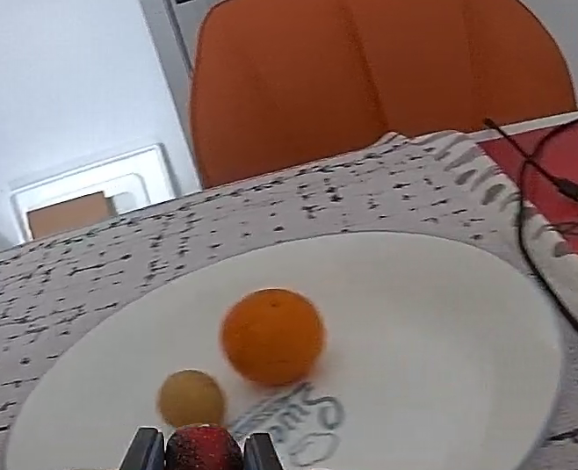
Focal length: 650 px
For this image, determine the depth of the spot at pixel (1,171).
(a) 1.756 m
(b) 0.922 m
(a) 1.756 m
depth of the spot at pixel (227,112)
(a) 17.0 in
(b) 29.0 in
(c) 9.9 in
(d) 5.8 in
(b) 29.0 in
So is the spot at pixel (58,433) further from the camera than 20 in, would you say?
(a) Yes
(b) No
(b) No
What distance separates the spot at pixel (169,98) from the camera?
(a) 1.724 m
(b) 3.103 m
(a) 1.724 m
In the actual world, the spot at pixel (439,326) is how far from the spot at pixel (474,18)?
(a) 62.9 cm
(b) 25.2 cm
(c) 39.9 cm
(a) 62.9 cm
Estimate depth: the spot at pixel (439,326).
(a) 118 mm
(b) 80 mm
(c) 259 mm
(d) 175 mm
(c) 259 mm
